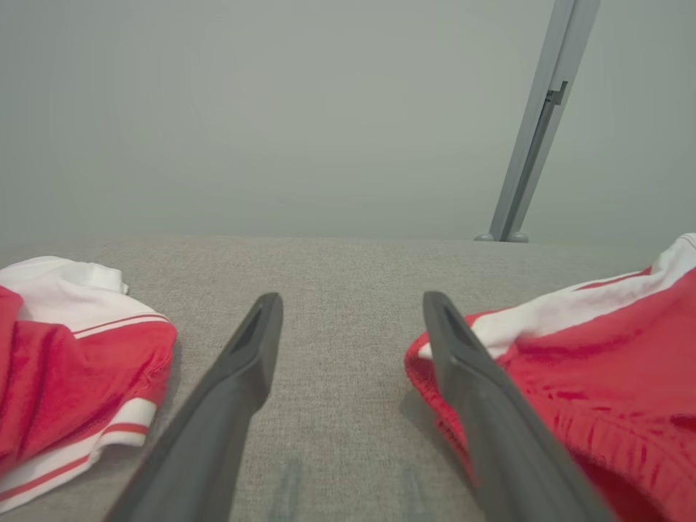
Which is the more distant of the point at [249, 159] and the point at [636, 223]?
The point at [636, 223] is further away.
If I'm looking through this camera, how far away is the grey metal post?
It's about 578 millimetres away.
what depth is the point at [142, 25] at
That's 484 millimetres.
